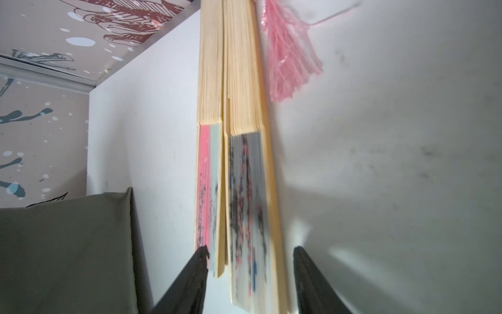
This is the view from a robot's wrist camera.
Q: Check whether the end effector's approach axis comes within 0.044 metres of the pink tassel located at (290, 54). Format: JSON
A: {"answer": false}
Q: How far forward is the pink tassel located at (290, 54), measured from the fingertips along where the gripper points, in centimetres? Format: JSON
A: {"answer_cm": 5.5}
